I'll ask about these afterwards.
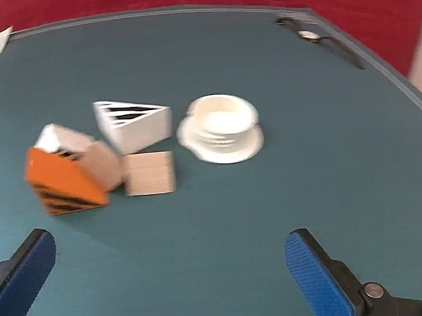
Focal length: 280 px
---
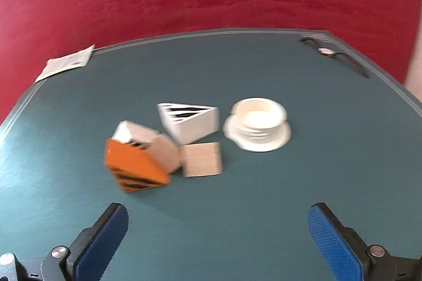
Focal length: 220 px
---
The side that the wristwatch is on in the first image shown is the right.
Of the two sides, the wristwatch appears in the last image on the right.
